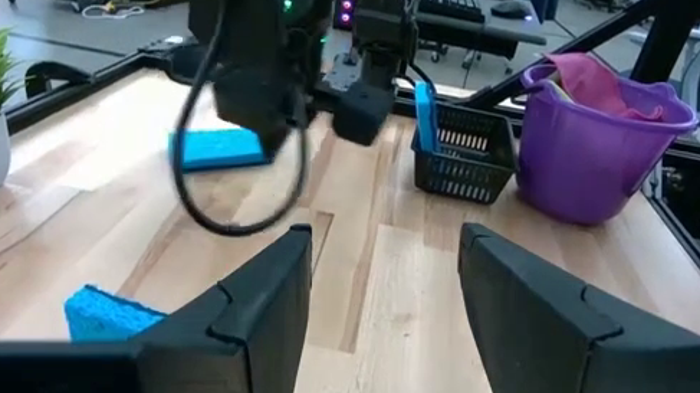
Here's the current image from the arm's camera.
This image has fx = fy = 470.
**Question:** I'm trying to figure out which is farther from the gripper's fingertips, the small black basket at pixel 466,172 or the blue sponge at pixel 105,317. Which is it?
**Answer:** The small black basket.

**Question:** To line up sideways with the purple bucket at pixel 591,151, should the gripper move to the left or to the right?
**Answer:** Right.

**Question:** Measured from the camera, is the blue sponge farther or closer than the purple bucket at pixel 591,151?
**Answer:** Closer.

